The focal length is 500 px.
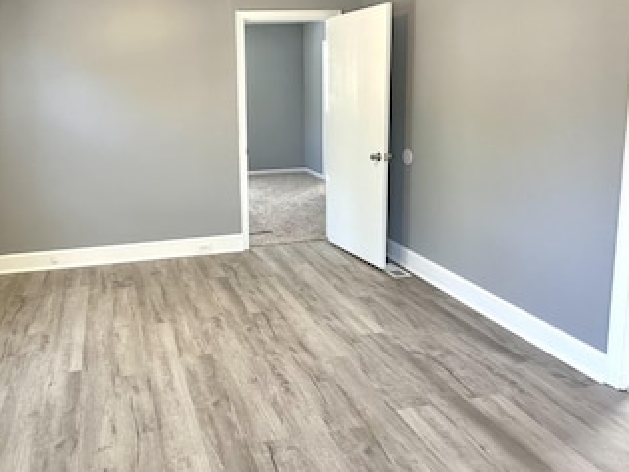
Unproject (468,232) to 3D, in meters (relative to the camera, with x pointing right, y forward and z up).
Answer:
(0.96, 3.61, 0.06)

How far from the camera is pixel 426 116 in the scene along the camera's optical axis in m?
3.83

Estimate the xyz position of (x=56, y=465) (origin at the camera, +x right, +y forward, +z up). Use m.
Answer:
(-1.04, 1.97, -0.91)

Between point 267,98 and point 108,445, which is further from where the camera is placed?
point 267,98

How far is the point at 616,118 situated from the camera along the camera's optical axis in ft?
8.50

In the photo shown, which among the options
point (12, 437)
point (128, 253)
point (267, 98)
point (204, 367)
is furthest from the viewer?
point (267, 98)

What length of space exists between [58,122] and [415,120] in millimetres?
2807

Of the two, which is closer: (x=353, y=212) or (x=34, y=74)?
(x=34, y=74)

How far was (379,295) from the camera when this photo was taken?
12.3ft

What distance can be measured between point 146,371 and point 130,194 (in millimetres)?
1860

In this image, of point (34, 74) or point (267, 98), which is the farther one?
point (267, 98)

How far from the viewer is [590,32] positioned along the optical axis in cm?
261

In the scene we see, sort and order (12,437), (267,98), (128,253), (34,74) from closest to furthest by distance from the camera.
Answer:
(12,437) < (34,74) < (128,253) < (267,98)

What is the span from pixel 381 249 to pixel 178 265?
1649 mm

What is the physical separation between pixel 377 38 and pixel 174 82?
1.64 meters

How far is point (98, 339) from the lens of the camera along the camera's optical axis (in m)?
2.92

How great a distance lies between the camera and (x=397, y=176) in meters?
4.28

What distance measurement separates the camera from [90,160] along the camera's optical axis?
380 cm

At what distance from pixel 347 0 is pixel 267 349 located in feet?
10.2

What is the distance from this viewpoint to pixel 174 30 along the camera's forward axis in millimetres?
3788

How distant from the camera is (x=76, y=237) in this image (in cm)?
394

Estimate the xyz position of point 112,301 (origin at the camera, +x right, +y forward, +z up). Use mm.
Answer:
(-1447, 3417, -460)

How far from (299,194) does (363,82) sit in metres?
3.12
